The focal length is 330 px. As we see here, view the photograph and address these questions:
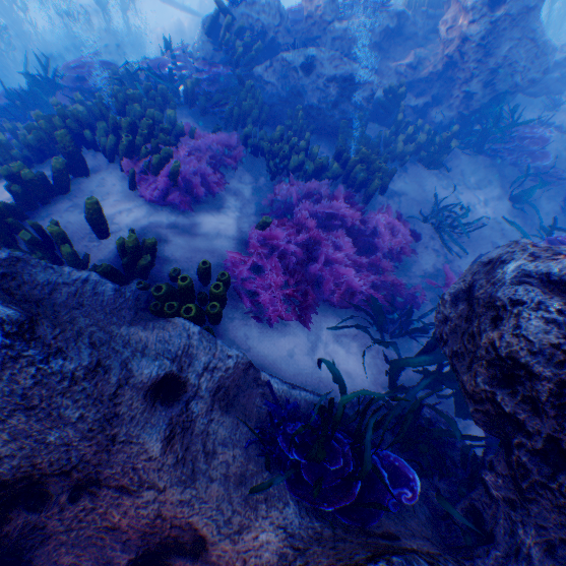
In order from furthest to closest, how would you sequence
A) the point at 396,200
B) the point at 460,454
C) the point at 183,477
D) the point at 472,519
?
the point at 396,200 → the point at 460,454 → the point at 472,519 → the point at 183,477

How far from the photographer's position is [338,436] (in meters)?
3.07

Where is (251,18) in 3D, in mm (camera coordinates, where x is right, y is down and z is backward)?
(-761, -6378, -8002)

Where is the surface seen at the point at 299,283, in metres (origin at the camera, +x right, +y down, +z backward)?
(0.24, 0.00, -4.83)

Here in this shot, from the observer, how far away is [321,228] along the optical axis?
5.78m

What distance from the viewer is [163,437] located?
272cm

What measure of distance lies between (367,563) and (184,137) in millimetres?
7044

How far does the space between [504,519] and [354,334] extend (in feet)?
9.35

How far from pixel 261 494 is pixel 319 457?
60cm

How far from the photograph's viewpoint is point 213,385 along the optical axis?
3260mm

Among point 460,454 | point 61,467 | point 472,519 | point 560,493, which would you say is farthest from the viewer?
point 460,454

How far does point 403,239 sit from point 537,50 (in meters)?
6.14

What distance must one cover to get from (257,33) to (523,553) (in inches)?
406

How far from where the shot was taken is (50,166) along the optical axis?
5.87m

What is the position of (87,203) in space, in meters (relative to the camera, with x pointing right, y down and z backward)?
(-2.34, -0.95, -3.94)

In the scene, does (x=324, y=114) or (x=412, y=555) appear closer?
(x=412, y=555)

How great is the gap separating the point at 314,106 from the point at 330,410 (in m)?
6.94

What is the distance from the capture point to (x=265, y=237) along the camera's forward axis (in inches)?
194

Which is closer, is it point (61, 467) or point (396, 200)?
point (61, 467)

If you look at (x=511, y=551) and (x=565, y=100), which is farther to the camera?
(x=565, y=100)

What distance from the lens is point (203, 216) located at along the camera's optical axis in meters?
5.27

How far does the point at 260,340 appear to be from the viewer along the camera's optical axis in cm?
423

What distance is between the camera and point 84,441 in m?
2.41
